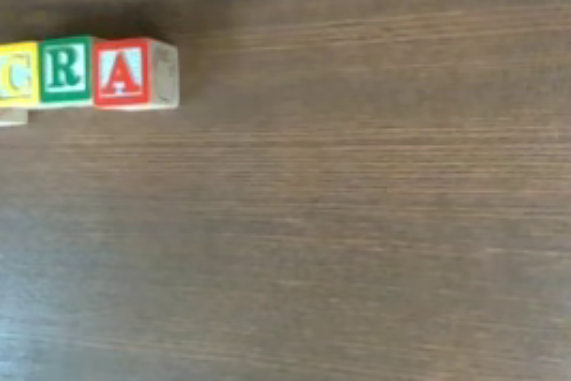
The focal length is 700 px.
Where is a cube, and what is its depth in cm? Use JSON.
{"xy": [133, 61], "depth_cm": 31.5}
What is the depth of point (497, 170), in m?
0.29
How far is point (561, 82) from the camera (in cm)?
28.0
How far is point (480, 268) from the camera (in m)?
0.29
